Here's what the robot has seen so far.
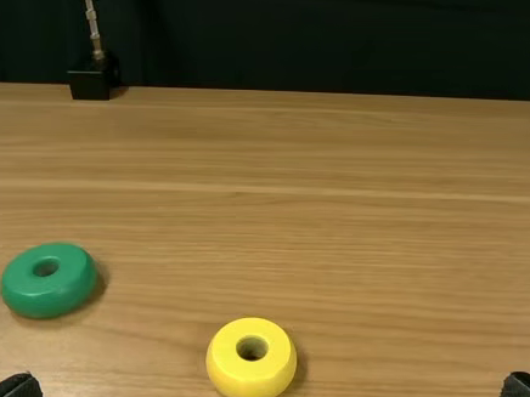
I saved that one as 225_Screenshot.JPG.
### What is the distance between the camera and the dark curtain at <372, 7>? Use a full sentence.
The z-distance from the camera to the dark curtain at <372, 7> is 631 millimeters.

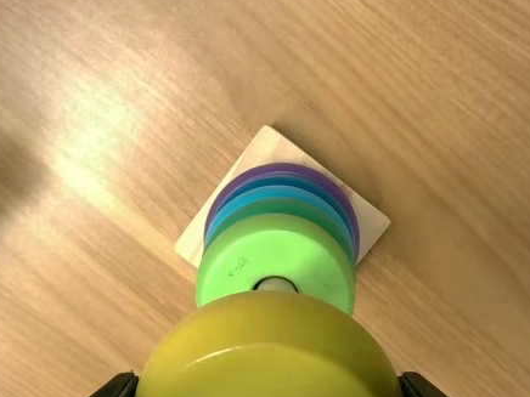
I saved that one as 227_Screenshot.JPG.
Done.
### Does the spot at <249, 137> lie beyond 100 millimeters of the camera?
yes

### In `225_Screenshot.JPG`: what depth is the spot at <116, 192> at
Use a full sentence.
The z-distance from the camera to the spot at <116, 192> is 410 millimeters.

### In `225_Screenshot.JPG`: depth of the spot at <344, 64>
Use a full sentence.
Seen from the camera, the spot at <344, 64> lies at a depth of 672 millimeters.

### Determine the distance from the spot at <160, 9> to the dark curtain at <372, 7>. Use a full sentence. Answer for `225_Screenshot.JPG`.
From the spot at <160, 9> to the dark curtain at <372, 7> it is 289 millimeters.

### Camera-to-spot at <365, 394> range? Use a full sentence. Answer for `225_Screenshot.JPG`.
The estimated depth of the spot at <365, 394> from the camera is 248 millimeters.

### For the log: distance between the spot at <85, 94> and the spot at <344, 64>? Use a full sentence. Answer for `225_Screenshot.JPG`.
distance from the spot at <85, 94> to the spot at <344, 64> is roughly 347 millimeters

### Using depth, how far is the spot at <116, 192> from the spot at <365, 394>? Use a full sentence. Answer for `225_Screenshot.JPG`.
A string stretched from the spot at <116, 192> to the spot at <365, 394> would measure 267 millimeters.

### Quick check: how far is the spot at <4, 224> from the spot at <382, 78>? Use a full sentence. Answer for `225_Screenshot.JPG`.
The spot at <382, 78> lies at a distance from the spot at <4, 224> of about 515 millimeters.

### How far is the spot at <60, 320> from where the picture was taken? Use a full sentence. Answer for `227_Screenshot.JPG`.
Measured from the camera, the spot at <60, 320> is 281 millimeters away.

